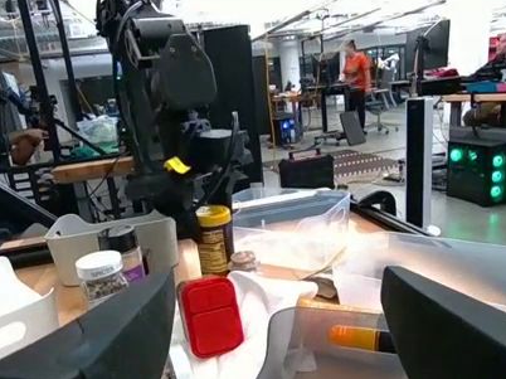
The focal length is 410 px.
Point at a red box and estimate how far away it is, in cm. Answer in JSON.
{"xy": [208, 301], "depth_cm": 36.1}
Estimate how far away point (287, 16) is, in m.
4.841
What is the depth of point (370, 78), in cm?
493.3
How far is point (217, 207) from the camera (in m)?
0.535
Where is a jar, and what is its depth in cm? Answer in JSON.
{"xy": [98, 267], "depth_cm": 39.7}
